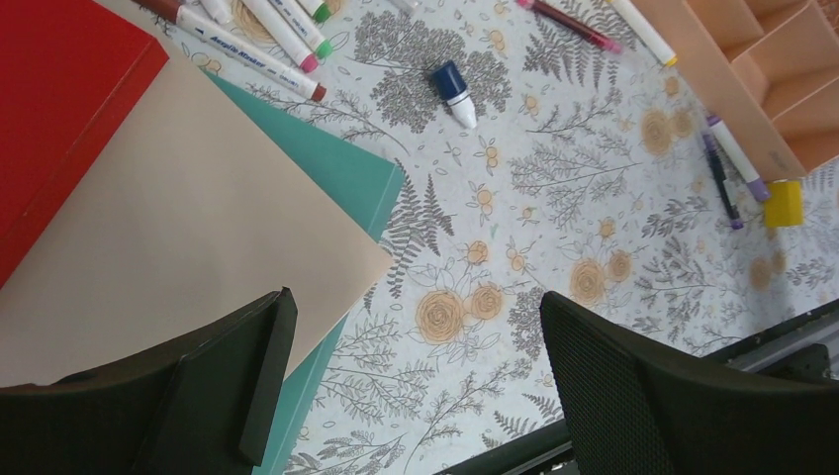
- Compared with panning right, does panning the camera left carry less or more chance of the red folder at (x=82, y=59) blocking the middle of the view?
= more
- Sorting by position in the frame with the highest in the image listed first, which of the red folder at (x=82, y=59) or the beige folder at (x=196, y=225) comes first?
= the red folder
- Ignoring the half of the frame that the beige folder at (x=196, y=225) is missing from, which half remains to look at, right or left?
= left
